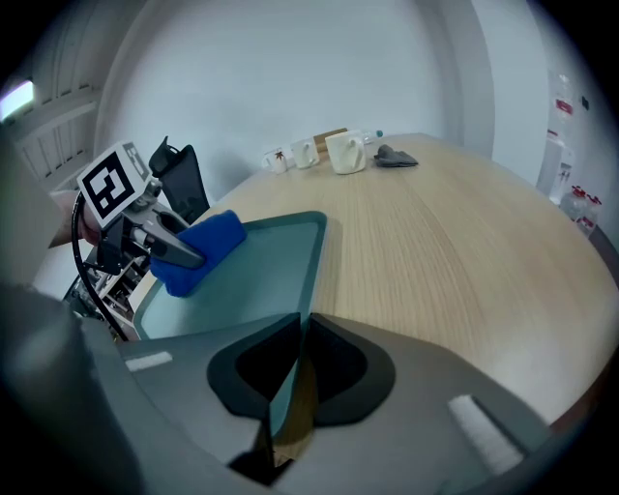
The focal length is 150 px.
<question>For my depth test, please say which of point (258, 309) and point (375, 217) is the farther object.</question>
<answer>It would be point (375, 217).</answer>
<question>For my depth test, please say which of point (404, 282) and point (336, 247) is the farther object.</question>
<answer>It would be point (336, 247).</answer>
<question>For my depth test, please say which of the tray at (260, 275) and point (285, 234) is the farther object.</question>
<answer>It would be point (285, 234).</answer>
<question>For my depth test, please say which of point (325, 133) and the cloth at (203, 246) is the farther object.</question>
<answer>It would be point (325, 133).</answer>
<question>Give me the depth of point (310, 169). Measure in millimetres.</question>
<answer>Its depth is about 443mm.</answer>
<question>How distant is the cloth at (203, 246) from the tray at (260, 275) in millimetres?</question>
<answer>103mm or so.</answer>
